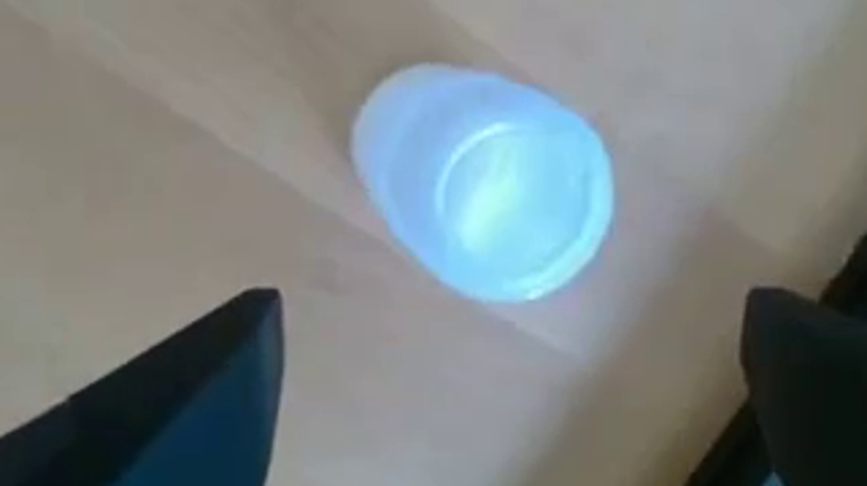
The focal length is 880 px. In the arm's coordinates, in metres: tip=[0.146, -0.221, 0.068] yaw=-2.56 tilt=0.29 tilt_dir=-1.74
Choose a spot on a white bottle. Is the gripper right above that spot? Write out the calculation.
White bottle: at (479, 160)
Going straight down, the gripper lands at: (468, 296)
Gap right in the picture ≈ 0.001 m
Gap up in the picture ≈ 0.020 m
Picture right, in the arm's axes = (cos(yaw), sin(yaw)) = (cos(-2.56), sin(-2.56)) = (-0.836, -0.549)
Picture up, in the arm's axes = (-sin(yaw), cos(yaw)) = (0.549, -0.836)
Move = gap right × picture right + gap up × picture up = 0.001 × (-0.836, -0.549) + 0.020 × (0.549, -0.836) = (0.010, -0.017) m
New position = tip + move = (0.146, -0.221) + (0.010, -0.017) = (0.156, -0.238) m
Distance to move = √(0.010² + (-0.017)²) = 0.01972 m
Lined up (within 0.02 m)? 0.01972 < 0.02, so yes
